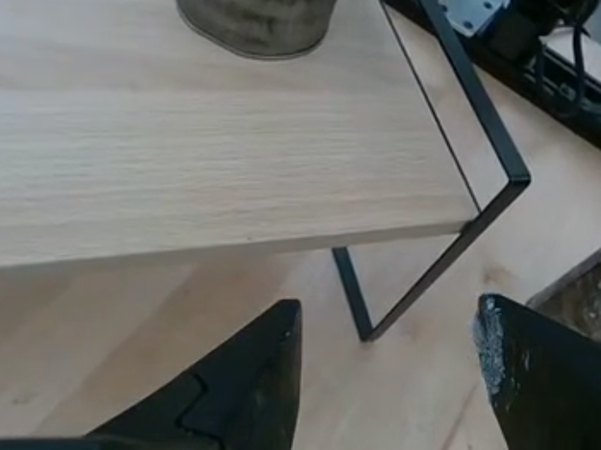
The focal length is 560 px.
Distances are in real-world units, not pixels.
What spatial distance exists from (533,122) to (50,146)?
459 mm

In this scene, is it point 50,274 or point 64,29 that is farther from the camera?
point 64,29

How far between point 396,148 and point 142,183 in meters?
0.114

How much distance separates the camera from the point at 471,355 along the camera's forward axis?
37.3 centimetres

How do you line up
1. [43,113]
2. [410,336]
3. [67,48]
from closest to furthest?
[43,113] → [67,48] → [410,336]

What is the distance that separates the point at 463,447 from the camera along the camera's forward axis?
337mm

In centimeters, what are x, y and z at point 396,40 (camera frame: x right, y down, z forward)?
(5.3, -10.1, 29.8)

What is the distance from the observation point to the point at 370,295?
379 mm

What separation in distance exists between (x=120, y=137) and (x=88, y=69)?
1.51 inches

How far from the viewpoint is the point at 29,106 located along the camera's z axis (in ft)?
0.712

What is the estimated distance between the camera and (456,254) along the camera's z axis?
0.868 feet

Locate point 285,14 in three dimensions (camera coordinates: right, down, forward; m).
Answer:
(-0.006, -0.093, 0.244)

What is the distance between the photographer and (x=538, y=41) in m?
0.530

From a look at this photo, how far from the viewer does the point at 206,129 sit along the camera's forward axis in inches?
9.15

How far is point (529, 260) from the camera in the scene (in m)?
0.433

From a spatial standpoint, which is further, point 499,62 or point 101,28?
point 499,62

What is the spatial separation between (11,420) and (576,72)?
22.54 inches

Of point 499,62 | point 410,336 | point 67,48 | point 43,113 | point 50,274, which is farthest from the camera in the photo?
point 499,62

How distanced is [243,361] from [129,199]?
0.469 feet

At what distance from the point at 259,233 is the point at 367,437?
0.177 metres

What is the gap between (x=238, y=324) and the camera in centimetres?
34.6

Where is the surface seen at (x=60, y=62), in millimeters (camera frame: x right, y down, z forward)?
(-98, -67, 232)

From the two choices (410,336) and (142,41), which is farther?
(410,336)
